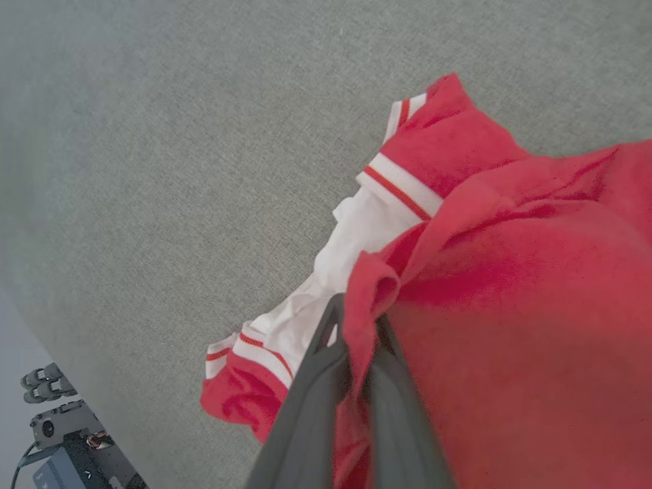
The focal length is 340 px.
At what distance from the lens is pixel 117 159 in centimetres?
21.9

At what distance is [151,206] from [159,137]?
0.04 meters

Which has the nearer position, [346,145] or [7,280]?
[346,145]

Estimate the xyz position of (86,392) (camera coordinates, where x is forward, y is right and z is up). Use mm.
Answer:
(220, -152, -94)

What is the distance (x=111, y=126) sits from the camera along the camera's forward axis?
223mm

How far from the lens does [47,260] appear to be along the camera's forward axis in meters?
0.24

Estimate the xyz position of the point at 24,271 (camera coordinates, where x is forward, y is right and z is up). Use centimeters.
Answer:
(24.7, -21.4, -1.9)

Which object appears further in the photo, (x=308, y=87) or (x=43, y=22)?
(x=43, y=22)

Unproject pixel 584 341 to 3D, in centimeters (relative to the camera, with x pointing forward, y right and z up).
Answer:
(11.7, 9.5, -3.6)

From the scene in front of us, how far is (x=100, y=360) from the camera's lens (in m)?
0.22

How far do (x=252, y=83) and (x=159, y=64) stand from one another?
0.07m

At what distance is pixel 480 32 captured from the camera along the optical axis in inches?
6.26

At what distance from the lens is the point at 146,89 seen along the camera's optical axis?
21.7cm

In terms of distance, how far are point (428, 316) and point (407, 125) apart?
3.13 inches

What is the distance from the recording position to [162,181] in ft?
0.67

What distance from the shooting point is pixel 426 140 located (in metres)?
0.14

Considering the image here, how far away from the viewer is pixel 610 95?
0.455 ft

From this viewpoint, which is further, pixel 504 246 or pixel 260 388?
pixel 260 388

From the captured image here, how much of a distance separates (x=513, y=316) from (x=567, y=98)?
0.10m

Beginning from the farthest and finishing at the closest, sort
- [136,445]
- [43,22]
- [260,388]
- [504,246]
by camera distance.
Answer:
[43,22] > [136,445] > [260,388] > [504,246]

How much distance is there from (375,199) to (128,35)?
0.699ft

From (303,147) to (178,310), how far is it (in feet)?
0.38

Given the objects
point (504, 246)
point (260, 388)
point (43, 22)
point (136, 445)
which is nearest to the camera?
point (504, 246)
